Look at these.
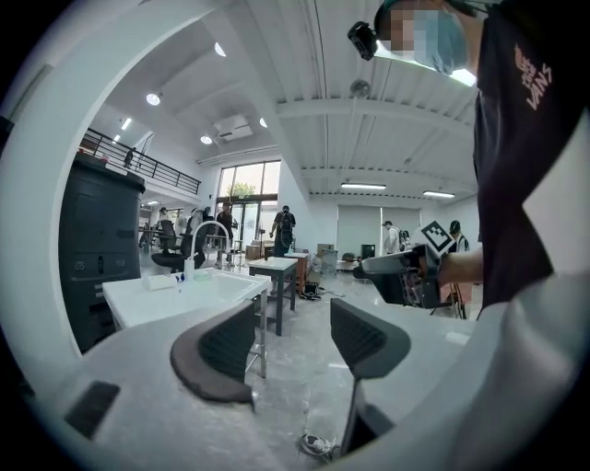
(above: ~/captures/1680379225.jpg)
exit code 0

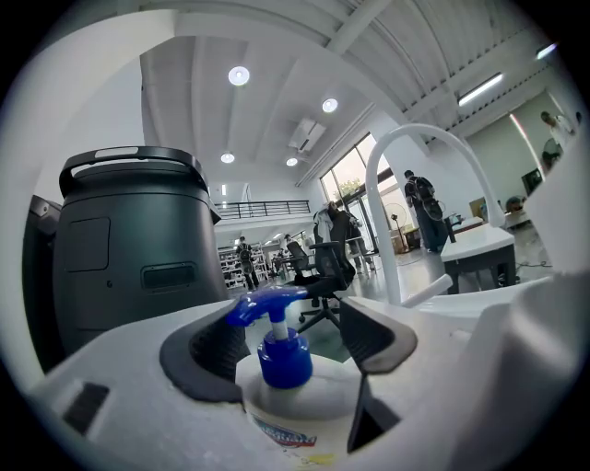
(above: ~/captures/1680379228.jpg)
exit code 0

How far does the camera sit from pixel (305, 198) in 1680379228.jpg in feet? 24.9 feet
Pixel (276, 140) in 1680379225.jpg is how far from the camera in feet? 6.6 feet
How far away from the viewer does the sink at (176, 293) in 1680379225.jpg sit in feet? 1.6 feet
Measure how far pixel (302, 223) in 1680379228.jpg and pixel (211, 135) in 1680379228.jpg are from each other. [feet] 18.2 feet
